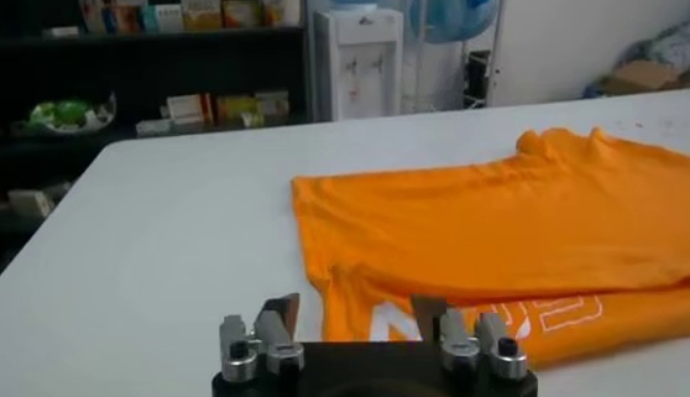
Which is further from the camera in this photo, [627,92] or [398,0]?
[627,92]

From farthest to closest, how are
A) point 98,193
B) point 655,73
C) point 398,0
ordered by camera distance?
point 655,73 > point 398,0 > point 98,193

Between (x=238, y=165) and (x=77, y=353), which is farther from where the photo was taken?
(x=238, y=165)

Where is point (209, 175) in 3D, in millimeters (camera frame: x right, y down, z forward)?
(-184, -32, 549)

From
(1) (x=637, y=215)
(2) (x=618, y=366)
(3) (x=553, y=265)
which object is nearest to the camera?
(2) (x=618, y=366)

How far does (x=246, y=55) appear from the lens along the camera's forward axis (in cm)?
181.0

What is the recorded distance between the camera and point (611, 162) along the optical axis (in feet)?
1.754

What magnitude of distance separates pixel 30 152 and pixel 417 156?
1.627 meters

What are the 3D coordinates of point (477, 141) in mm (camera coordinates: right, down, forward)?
(203, -87, 625)

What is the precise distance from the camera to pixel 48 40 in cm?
149.0

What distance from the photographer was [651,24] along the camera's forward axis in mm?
2254

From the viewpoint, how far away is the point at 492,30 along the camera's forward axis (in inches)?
79.52

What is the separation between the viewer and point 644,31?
2.267 meters

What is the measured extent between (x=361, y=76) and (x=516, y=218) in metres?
1.316

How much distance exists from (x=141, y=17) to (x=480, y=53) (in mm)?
1514

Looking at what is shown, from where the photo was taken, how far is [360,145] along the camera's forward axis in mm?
627

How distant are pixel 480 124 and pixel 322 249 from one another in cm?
43.1

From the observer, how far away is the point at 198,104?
179.0 cm

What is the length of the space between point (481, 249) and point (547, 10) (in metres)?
2.153

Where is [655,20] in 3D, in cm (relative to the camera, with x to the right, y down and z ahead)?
(171.1, -97.7, 225.0)

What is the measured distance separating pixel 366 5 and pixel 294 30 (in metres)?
0.296

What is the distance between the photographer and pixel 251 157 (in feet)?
1.956

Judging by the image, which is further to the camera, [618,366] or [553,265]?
[553,265]
